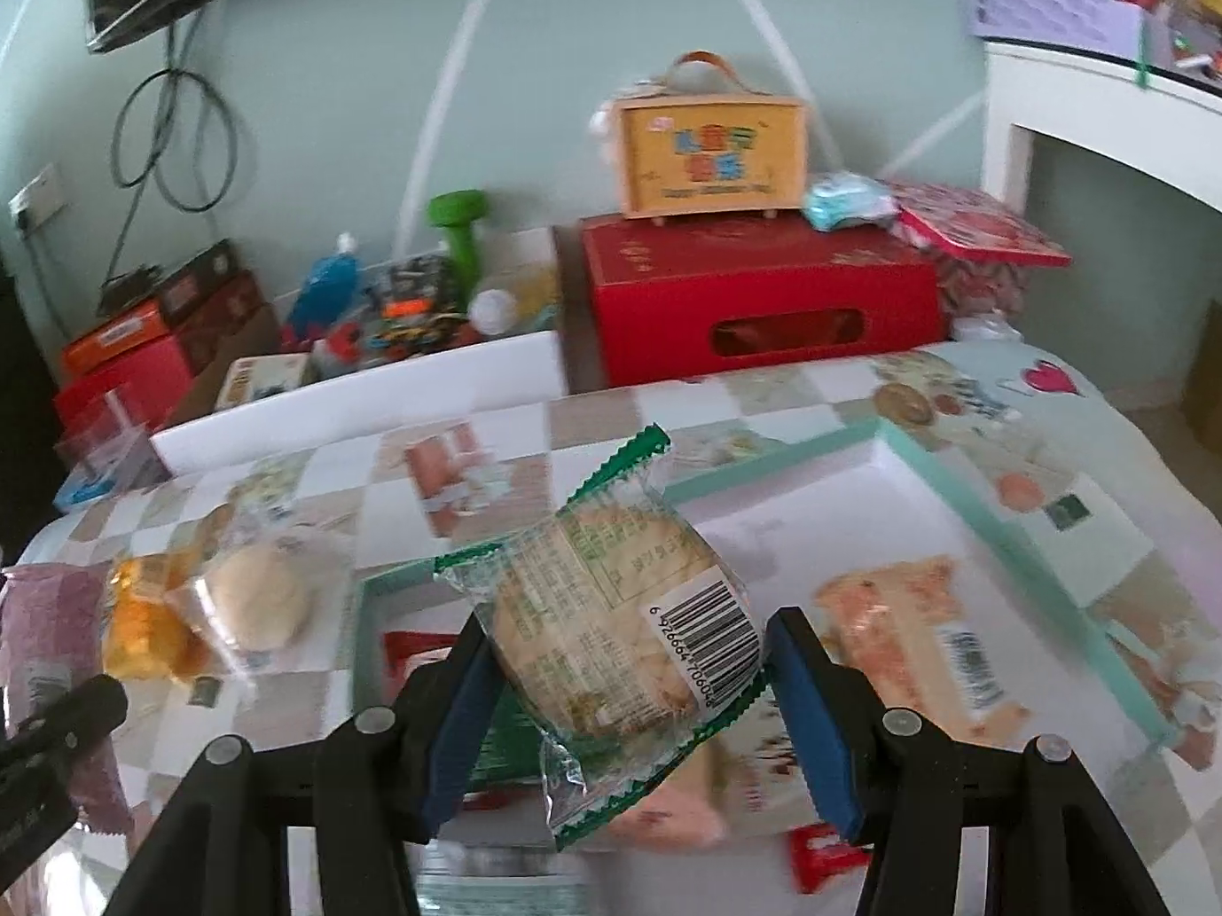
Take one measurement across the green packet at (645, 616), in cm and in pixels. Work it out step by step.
Real size ≈ 4.9 cm
Endpoints: (511, 683), (732, 574)
Apparent size = √((732 - 511)² + (683 - 574)²) = 246 px
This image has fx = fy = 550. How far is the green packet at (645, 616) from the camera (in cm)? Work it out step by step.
Distance = focal length × real size / apparent size = 550 × 4.9 / 246 = 11.0 cm
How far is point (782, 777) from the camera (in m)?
0.157
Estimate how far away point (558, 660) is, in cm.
10.0
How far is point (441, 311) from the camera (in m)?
0.565
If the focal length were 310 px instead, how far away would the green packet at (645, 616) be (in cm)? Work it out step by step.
Distance = focal length × real size / apparent size = 310 × 4.9 / 246 = 6.2 cm
